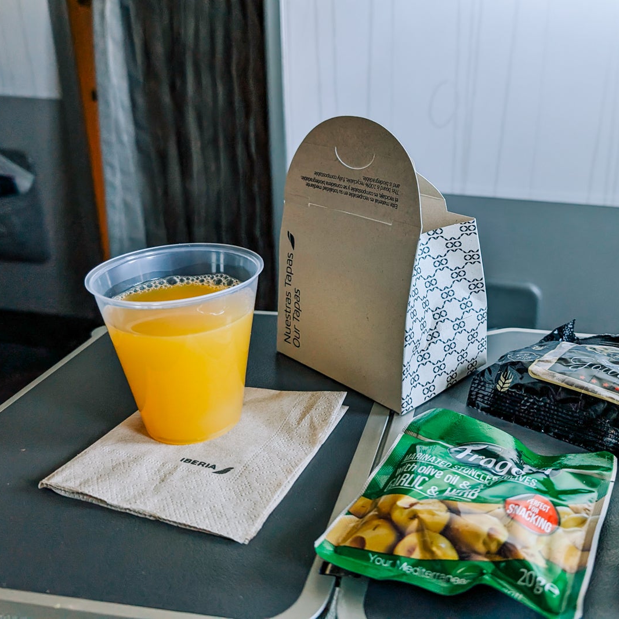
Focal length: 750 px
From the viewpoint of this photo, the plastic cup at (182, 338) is 31.5 cm away.
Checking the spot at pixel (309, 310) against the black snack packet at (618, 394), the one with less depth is the black snack packet at (618, 394).
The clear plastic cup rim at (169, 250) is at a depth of 35.9 cm.
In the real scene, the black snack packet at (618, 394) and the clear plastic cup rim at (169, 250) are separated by 22.1 cm, point to point.
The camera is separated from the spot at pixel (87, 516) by 30.3 cm.
